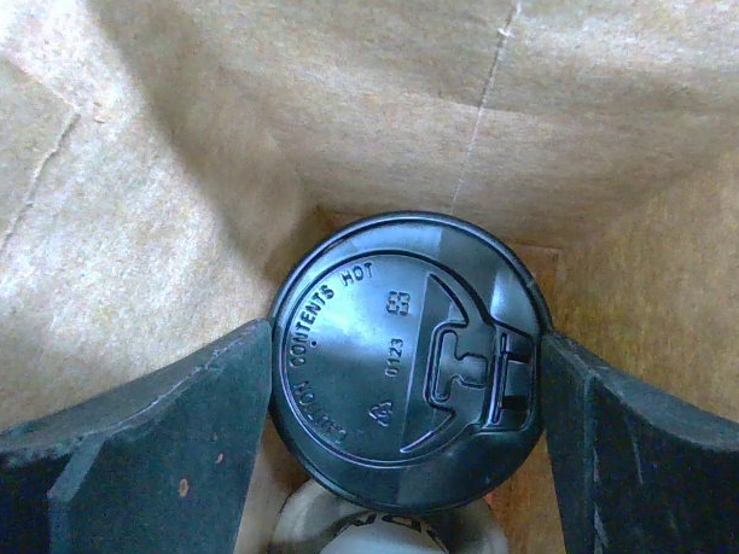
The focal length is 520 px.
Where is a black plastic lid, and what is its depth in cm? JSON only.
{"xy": [413, 319], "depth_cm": 14.7}
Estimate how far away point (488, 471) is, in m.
0.14
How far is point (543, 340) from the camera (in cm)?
13.9
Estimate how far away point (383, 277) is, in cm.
14.9
